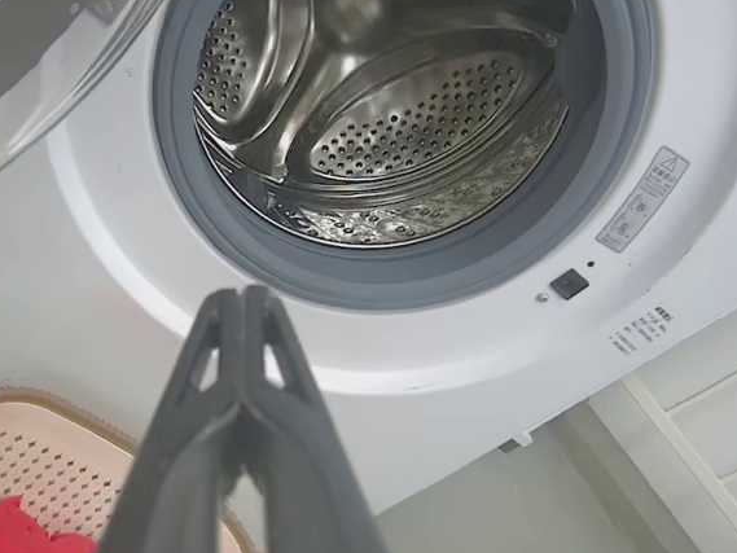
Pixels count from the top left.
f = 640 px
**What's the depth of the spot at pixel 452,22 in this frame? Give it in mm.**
757

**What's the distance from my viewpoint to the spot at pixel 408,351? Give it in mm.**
577

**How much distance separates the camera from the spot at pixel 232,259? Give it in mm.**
513

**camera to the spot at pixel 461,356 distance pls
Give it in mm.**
582

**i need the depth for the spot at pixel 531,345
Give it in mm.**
573

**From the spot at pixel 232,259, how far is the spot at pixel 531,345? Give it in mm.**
264

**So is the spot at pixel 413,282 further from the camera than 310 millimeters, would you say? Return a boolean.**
True

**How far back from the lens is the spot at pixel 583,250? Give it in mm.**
533

